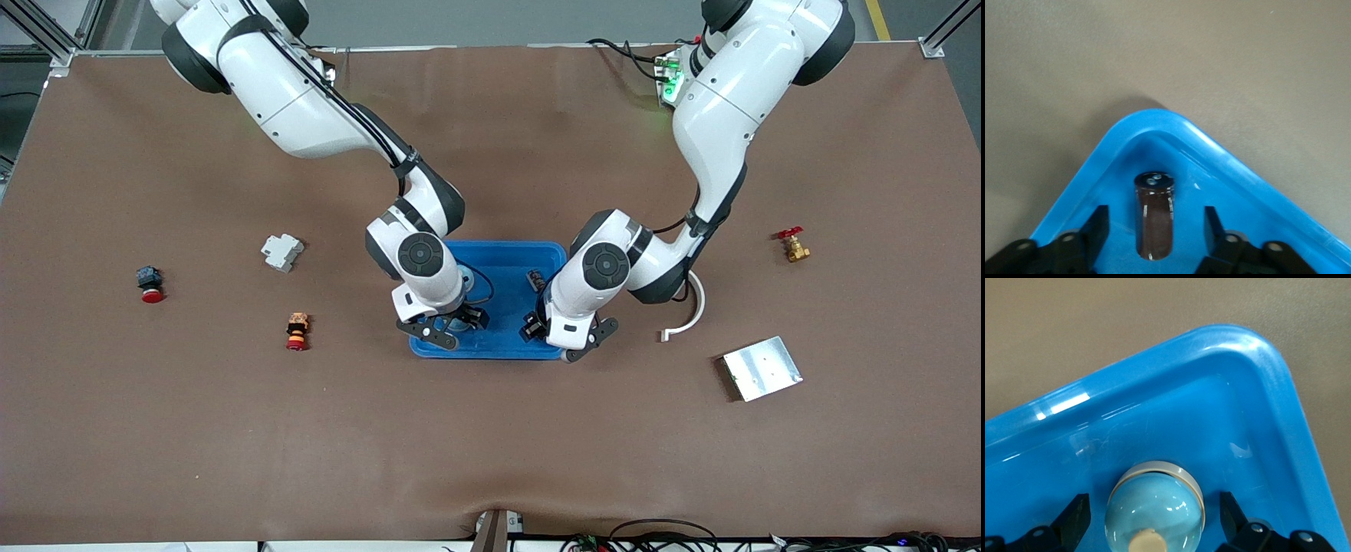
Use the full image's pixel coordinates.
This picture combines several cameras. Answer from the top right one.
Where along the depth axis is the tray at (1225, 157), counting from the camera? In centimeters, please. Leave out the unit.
14.6
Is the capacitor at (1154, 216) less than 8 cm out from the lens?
no
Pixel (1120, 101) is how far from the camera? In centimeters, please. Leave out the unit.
15.9
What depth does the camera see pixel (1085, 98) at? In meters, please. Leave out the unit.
0.155
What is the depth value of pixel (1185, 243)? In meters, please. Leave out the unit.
0.198
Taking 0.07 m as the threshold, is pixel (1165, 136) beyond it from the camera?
yes
